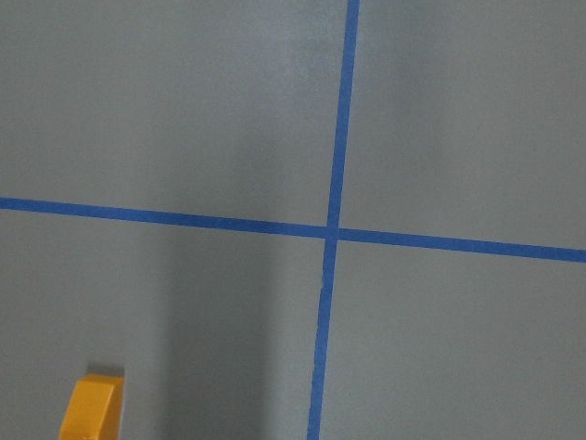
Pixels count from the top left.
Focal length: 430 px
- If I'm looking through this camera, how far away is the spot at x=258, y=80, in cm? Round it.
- 36 centimetres.
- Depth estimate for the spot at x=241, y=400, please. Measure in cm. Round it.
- 35 centimetres.
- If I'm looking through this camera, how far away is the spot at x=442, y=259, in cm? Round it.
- 35 centimetres.
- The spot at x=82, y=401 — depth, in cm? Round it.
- 33 centimetres.
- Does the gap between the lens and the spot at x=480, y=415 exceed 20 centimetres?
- Yes.
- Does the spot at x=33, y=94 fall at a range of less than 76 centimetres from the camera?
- Yes.
